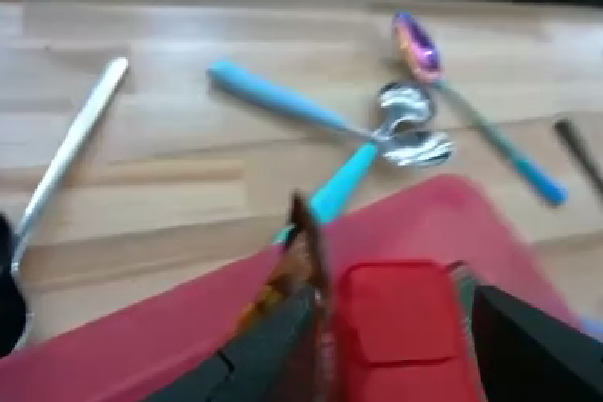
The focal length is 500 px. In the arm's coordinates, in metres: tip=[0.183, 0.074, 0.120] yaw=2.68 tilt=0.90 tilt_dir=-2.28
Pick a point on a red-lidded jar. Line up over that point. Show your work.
Red-lidded jar: at (396, 355)
Where the gripper would land: (328, 368)
Gap right in the picture ≈ 0.022 m
Gap up in the picture ≈ 0.005 m
Picture right, in the arm's axes = (cos(yaw), sin(yaw)) = (cos(2.68), sin(2.68)) = (-0.895, 0.445)
Picture up, in the arm's axes = (-sin(yaw), cos(yaw)) = (-0.445, -0.895)
Move = gap right * picture right + gap up * picture up = 0.022 * (-0.895, 0.445) + 0.005 * (-0.445, -0.895) = (-0.022, 0.005) m
Goal = tip + move = (0.183, 0.074) + (-0.022, 0.005) = (0.161, 0.079) m
Distance to move = sqrt((-0.022)^2 + 0.005^2) = 0.023 m
Already lined up (within 0.02 m)? 0.023 >= 0.02, so no
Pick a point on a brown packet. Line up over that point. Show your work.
Brown packet: at (296, 253)
Where the gripper would land: (328, 368)
Gap right in the picture ≈ -0.016 m
Gap up in the picture ≈ 0.030 m
Picture right, in the arm's axes = (cos(yaw), sin(yaw)) = (cos(2.68), sin(2.68)) = (-0.895, 0.445)
Picture up, in the arm's axes = (-sin(yaw), cos(yaw)) = (-0.445, -0.895)
Move = gap right * picture right + gap up * picture up = -0.016 * (-0.895, 0.445) + 0.030 * (-0.445, -0.895) = (0.001, -0.034) m
Goal = tip + move = (0.183, 0.074) + (0.001, -0.034) = (0.184, 0.040) m
Distance to move = sqrt(0.001^2 + (-0.034)^2) = 0.034 m
Already lined up (within 0.02 m)? 0.034 >= 0.02, so no
